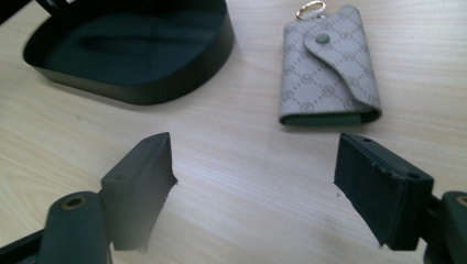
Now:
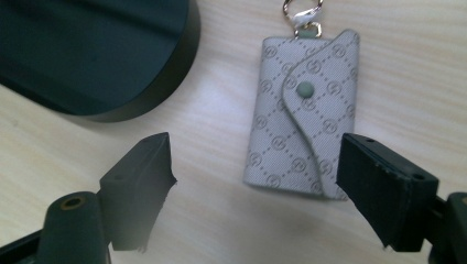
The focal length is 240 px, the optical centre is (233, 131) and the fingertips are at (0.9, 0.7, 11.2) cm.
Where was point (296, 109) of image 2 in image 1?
[317, 50]
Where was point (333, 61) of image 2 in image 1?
[341, 21]
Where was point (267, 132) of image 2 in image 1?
[295, 74]
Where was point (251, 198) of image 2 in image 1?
[288, 141]
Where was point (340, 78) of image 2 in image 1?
[350, 30]
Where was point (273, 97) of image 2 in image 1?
[297, 52]
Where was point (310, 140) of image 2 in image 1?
[333, 66]
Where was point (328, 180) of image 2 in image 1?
[358, 90]
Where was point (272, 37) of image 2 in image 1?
[291, 22]
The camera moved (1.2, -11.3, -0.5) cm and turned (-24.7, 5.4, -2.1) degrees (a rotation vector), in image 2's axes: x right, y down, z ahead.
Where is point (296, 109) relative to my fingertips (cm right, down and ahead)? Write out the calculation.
Match in image 1: (317, 50)
Lens distortion: small
Without the rotation = (317, 50) rotated by (24.7, -5.4, 2.1) degrees = (318, -85)
Shift in y = -85 - 109 = -194 px
Pixels from centre = -85 - 131 = -216 px
Depth = (focal length * move down - pixels from centre * move ahead) / shift = (240 * (-11.3) - (-216) * (-0.5)) / (-194) = (-2712 - 108) / (-194) = -2820 / (-194) = 14.5 cm
Right of the camera = (x - centre x) * depth / focal length = (296 - 233) * 14.5 / 240 = 3.8 cm
Down from the camera = (y - centre y) * depth / focal length = (109 - 131) * 14.5 / 240 = -1.3 cm
Offset = (right, down, depth) - fingertips = (3.8, -1.3, 14.5) - (0.9, 0.7, 11.2) = (2.9, -2.0, 3.3) cm
Between the fingers? no
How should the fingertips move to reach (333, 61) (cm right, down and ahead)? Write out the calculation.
Match in image 1: (341, 21)
Lens distortion: small
Without the rotation = (341, 21) rotated by (24.7, -5.4, 2.1) degrees = (356, -131)
Shift in y = -131 - 61 = -192 px
Pixels from centre = -131 - 131 = -262 px
Depth = (focal length * move down - pixels from centre * move ahead) / shift = (240 * (-11.3) - (-262) * (-0.5)) / (-192) = (-2712 - 131) / (-192) = -2843 / (-192) = 14.8 cm
Right of the camera = (x - centre x) * depth / focal length = (333 - 233) * 14.8 / 240 = 6.2 cm
Down from the camera = (y - centre y) * depth / focal length = (61 - 131) * 14.8 / 240 = -4.3 cm
Offset = (right, down, depth) - fingertips = (6.2, -4.3, 14.8) - (0.9, 0.7, 11.2) = (5.3, -5.0, 3.6) cm
Between the fingers? no
